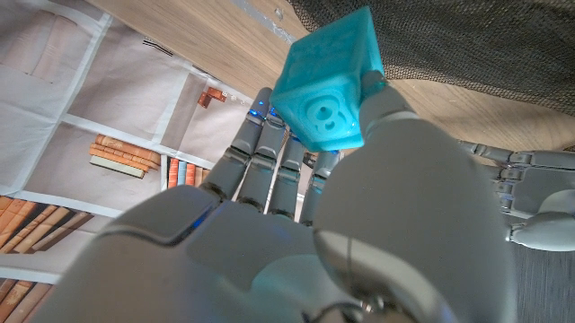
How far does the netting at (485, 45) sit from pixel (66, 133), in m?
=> 0.710 metres
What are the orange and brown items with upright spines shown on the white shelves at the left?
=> Books
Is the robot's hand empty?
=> No, the robot's hand is holding something.
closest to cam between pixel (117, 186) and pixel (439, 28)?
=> pixel (439, 28)
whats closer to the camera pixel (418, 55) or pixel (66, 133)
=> pixel (418, 55)
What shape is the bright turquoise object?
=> A cube
